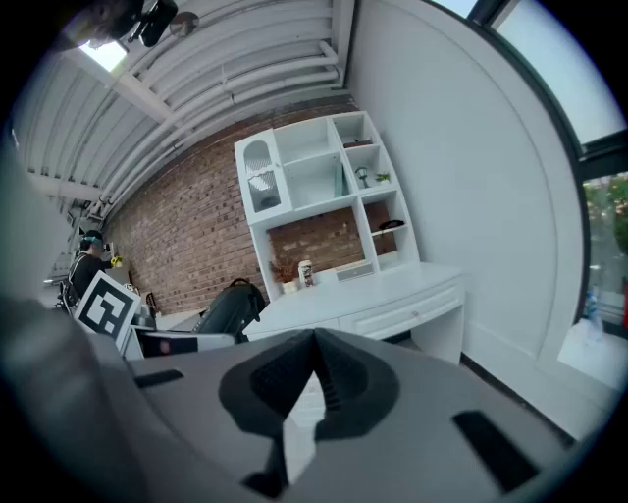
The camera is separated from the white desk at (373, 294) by 600 mm.
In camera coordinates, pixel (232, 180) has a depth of 1169 mm.
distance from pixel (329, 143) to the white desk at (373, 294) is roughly 1123 mm
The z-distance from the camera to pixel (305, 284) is 1032 mm.
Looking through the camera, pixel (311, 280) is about 1008 mm away.
